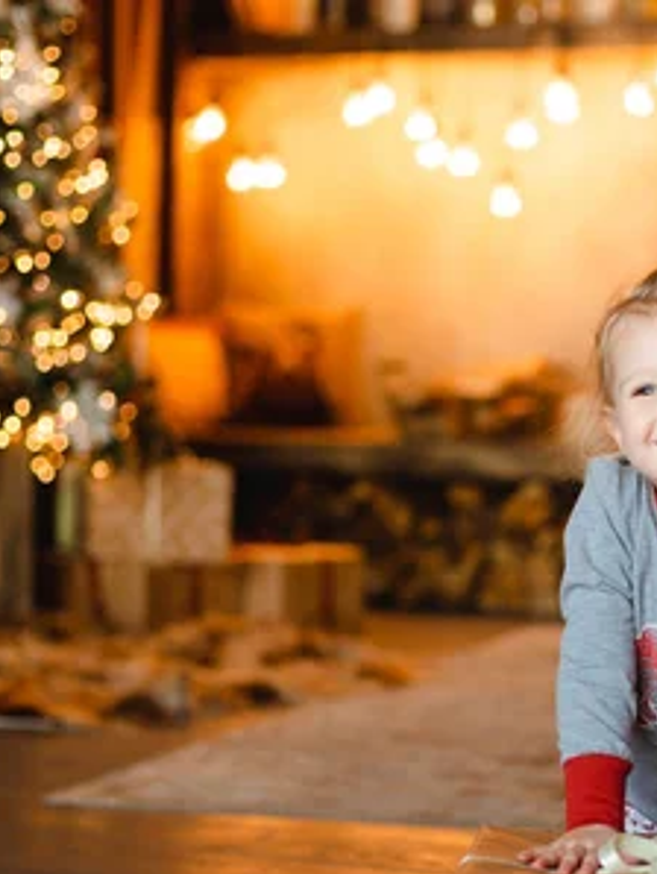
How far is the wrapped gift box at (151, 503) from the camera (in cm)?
500.8
